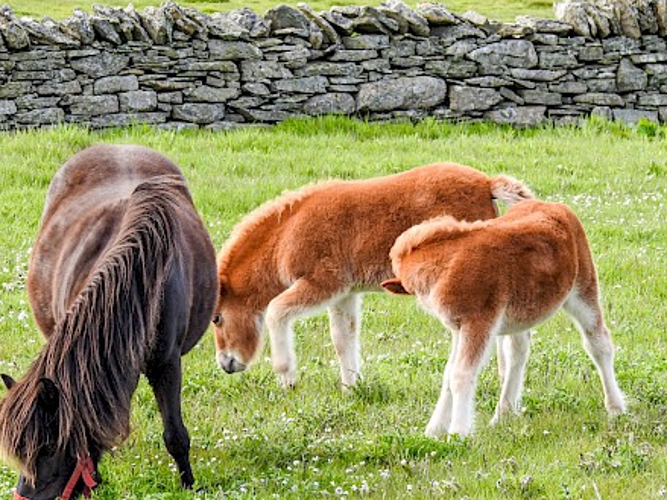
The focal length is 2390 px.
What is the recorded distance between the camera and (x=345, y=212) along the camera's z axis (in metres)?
15.1

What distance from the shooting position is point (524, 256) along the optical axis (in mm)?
12864

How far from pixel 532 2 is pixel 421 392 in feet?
104

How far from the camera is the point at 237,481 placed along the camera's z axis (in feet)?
39.3

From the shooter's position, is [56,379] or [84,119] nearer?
[56,379]

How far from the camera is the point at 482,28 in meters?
32.3

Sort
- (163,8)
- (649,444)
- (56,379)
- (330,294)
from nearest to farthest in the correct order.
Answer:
(56,379), (649,444), (330,294), (163,8)

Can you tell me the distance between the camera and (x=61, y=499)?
10558 mm

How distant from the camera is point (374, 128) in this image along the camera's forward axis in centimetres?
3114

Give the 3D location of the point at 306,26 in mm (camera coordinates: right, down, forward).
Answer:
(-361, -2947, 31476)

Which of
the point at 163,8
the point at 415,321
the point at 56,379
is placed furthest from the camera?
the point at 163,8

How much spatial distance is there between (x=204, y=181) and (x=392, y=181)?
1060cm

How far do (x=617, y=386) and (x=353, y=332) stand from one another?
2383 millimetres

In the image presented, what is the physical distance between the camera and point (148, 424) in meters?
14.0

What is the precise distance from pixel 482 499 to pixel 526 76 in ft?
71.8

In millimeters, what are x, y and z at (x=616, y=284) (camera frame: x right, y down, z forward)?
(2295, 284, 19402)

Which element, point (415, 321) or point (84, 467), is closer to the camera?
point (84, 467)

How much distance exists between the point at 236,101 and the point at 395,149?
315cm

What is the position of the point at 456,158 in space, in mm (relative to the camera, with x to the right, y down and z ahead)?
(1443, -1069, 27998)

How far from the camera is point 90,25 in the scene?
30397 mm

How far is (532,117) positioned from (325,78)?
2947 millimetres

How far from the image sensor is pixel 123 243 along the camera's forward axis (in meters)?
11.4

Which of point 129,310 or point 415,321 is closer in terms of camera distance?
point 129,310
